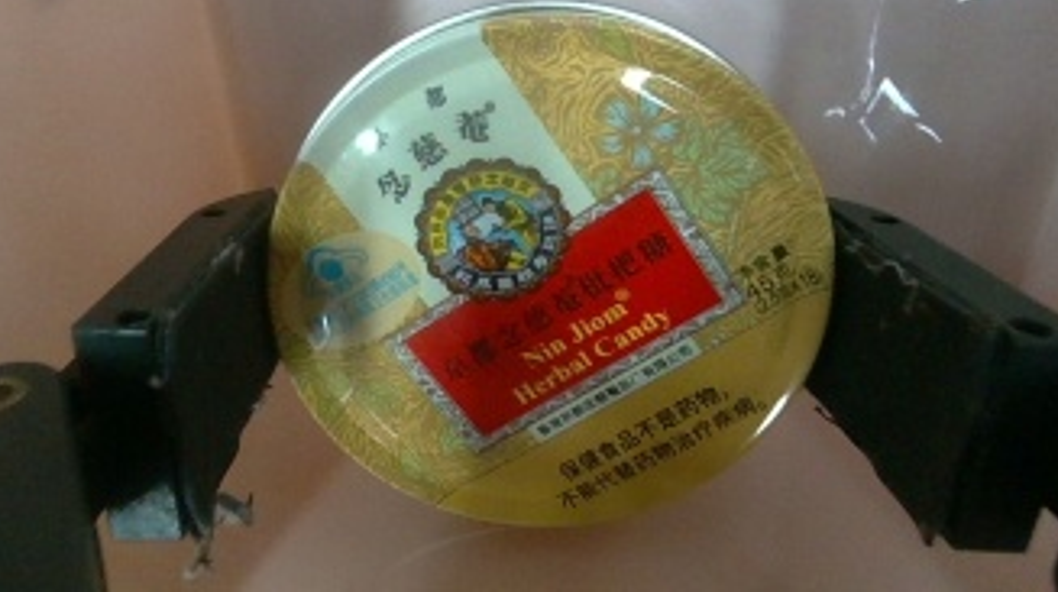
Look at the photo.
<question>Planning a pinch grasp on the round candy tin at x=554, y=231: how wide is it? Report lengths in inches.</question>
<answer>2.6 inches</answer>
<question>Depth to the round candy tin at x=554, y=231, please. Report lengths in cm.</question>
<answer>8.1 centimeters</answer>
